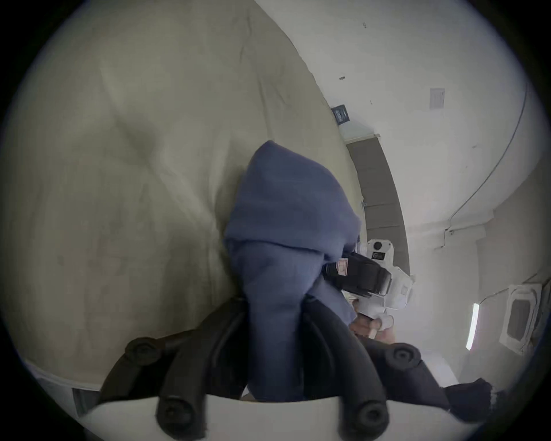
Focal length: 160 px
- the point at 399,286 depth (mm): 188
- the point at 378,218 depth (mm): 936
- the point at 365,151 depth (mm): 1125
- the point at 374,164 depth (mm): 1057
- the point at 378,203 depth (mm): 962
